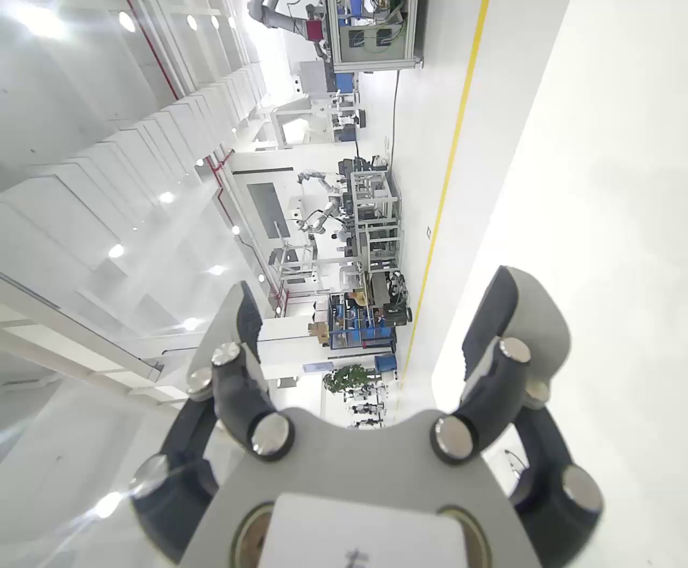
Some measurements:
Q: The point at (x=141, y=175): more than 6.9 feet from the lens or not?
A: Yes
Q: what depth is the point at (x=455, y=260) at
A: About 7.2 feet
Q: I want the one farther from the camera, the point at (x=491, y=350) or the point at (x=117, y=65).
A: The point at (x=117, y=65)
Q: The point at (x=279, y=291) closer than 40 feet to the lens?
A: Yes
